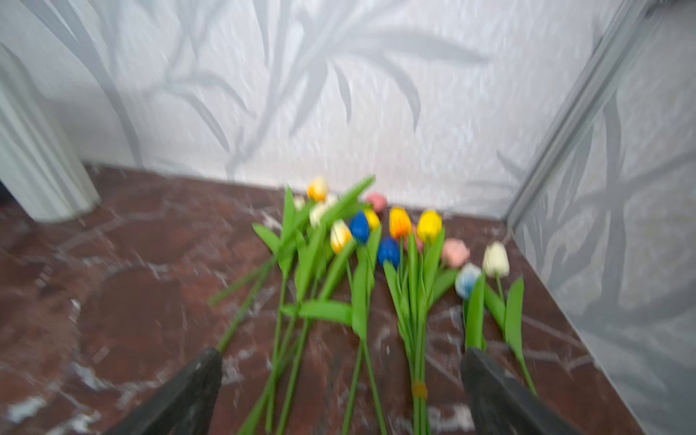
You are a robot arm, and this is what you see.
* **tool tip to the flowers at (362, 262) along axis (inches):** 8.2
* **sideways alignment to the flowers at (362, 262) (inches; use signs: + is right):** 1.4
